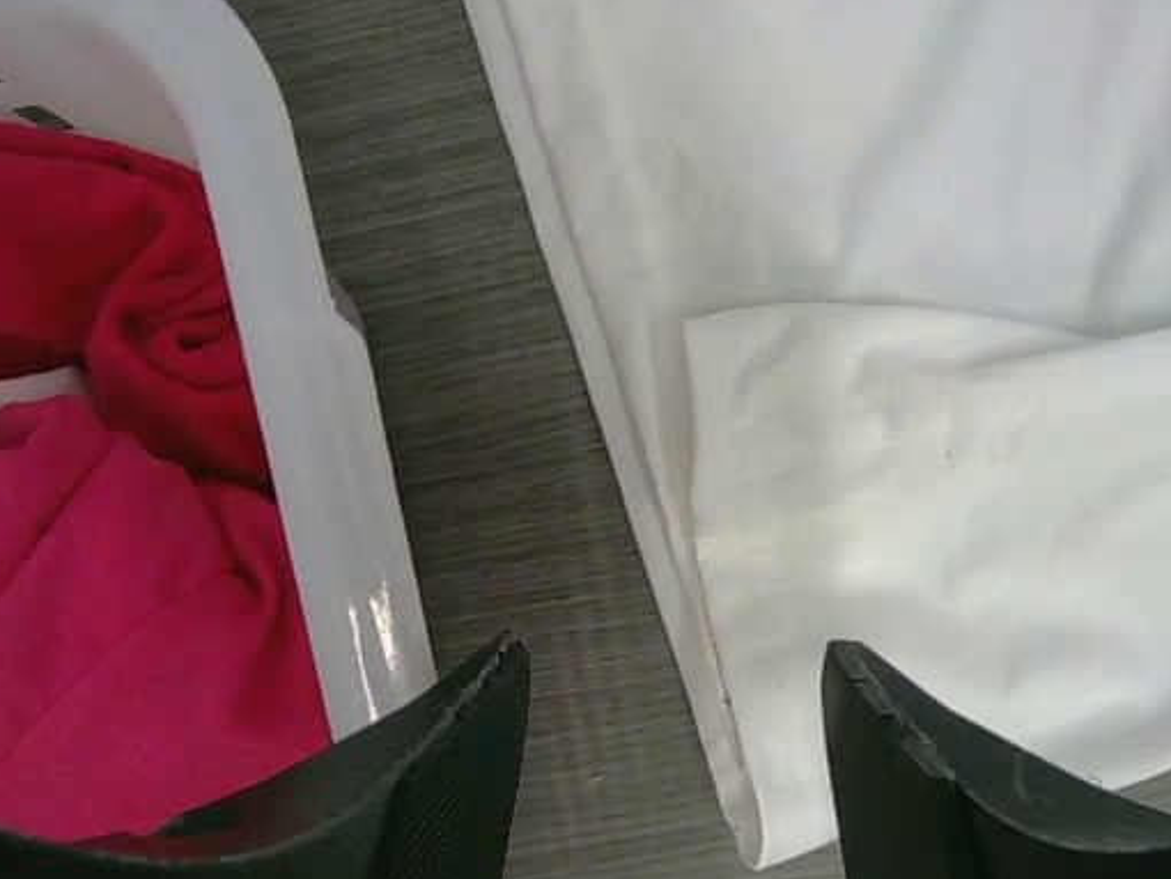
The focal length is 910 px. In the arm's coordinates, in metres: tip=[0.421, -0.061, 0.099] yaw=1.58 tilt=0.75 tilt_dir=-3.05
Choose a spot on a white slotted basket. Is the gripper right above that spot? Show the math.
White slotted basket: pixel (159, 72)
Where the gripper would land: (706, 580)
Gap right in the image ≈ -0.067 m
Gap up in the image ≈ 0.085 m
Image right, in the arm's axes = (cos(yaw), sin(yaw)) = (cos(1.58), sin(1.58)) = (-0.009, 1.000)
Image up, in the arm's axes = (-sin(yaw), cos(yaw)) = (-1.000, -0.009)
Move = gap right × image right + gap up × image up = -0.067 × (-0.009, 1.000) + 0.085 × (-1.000, -0.009) = (-0.084, -0.068) m
Target = tip + move = (0.421, -0.061) + (-0.084, -0.068) = (0.337, -0.129) m
Length of the move = √((-0.084)² + (-0.068)²) = 0.108 m
Lined up (within 0.02 m)? 0.108 ≥ 0.02, so no
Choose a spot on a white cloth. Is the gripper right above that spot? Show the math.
White cloth: pixel (1094, 161)
Where the gripper would land: (706, 580)
Gap right in the image ≈ 0.091 m
Gap up in the image ≈ 0.100 m
Image right, in the arm's axes = (cos(yaw), sin(yaw)) = (cos(1.58), sin(1.58)) = (-0.009, 1.000)
Image up, in the arm's axes = (-sin(yaw), cos(yaw)) = (-1.000, -0.009)
Move = gap right × image right + gap up × image up = 0.091 × (-0.009, 1.000) + 0.100 × (-1.000, -0.009) = (-0.101, 0.090) m
Target = tip + move = (0.421, -0.061) + (-0.101, 0.090) = (0.320, 0.029) m
Length of the move = √((-0.101)² + 0.090²) = 0.135 m
Lined up (within 0.02 m)? 0.135 ≥ 0.02, so no
